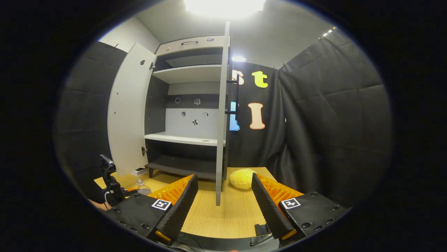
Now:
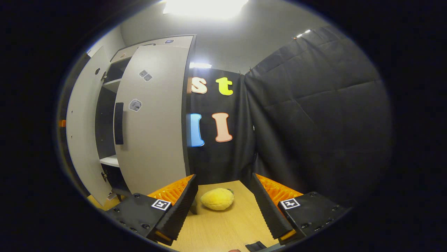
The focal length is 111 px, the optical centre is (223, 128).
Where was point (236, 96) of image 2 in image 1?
[271, 89]
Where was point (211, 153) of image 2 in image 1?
[244, 138]
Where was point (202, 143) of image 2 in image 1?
[238, 128]
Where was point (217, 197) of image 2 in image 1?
[244, 175]
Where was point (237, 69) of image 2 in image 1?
[272, 63]
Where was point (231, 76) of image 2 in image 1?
[266, 70]
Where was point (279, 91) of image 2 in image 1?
[309, 87]
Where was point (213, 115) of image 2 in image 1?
[249, 105]
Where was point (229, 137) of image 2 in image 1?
[262, 125]
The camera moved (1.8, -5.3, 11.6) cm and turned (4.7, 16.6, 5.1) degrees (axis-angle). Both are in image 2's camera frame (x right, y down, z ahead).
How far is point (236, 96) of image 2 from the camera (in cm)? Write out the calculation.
Match in image 1: (271, 89)
Lens distortion: too large to triangulate
Depth by eye ≈ 119.8 cm
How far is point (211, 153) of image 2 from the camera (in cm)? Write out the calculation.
Match in image 1: (244, 138)
Lens distortion: small
With the camera's turn undone = (244, 138) rotated by (-4.7, -16.6, -5.1) degrees = (213, 147)
Disparity in y = 147 - 153 = -6 px, too small to triangulate
Depth by eye ≈ 101.0 cm
